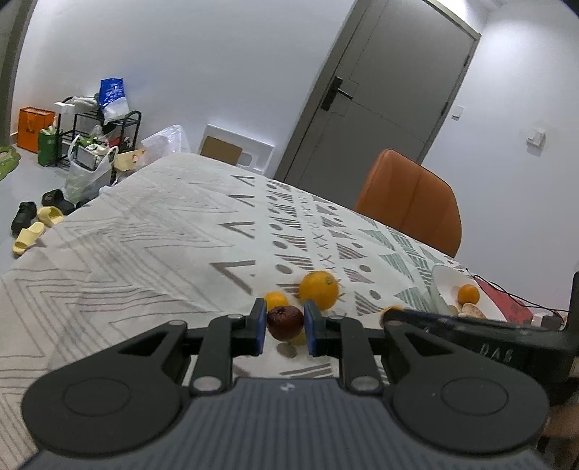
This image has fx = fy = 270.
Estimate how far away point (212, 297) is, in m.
0.214
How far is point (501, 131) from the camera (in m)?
0.986
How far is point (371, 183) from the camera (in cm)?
71.3
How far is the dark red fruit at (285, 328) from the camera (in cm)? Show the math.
Physical span ~ 1.8 cm
Endpoints: (285, 306), (285, 341)
Span in the image = 341 - 306 = 35 px
Distance = focal length * physical span / span in the image = 270 * 1.8 / 35 = 13.9 cm
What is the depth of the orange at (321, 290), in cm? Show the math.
Physical span ~ 3.7 cm
Endpoints: (302, 281), (337, 297)
Span in the image = sqrt((337 - 302)**2 + (297 - 281)**2) = 38 px
Distance = focal length * physical span / span in the image = 270 * 3.7 / 38 = 26.3 cm
